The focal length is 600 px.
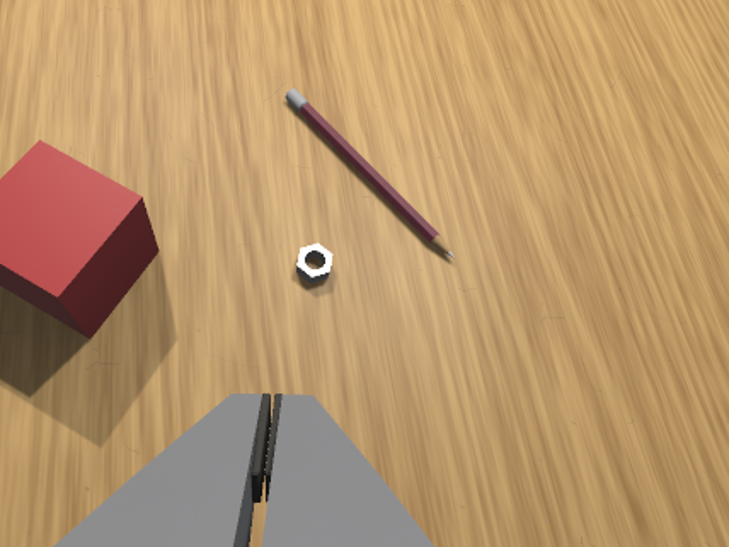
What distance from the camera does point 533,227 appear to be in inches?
12.99

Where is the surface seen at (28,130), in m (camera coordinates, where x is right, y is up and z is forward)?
(-0.176, 0.075, 0.302)

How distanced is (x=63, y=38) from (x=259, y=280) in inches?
7.33

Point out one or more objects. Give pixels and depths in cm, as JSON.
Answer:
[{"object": "nut", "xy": [317, 254], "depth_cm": 29.7}, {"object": "block", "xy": [60, 237], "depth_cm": 22.8}, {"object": "pencil", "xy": [367, 171], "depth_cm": 31.8}]

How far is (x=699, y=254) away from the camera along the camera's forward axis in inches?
13.42

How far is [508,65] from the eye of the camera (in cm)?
37.6

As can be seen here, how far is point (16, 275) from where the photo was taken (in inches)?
8.81

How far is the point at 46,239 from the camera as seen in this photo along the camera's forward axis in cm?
22.7

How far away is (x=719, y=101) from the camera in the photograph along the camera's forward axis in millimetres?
393

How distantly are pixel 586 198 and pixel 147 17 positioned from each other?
27.5 centimetres

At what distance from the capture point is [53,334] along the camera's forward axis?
26.4cm

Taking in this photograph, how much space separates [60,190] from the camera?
236 millimetres

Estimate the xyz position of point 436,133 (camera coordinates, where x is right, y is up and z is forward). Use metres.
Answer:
(0.041, 0.080, 0.345)
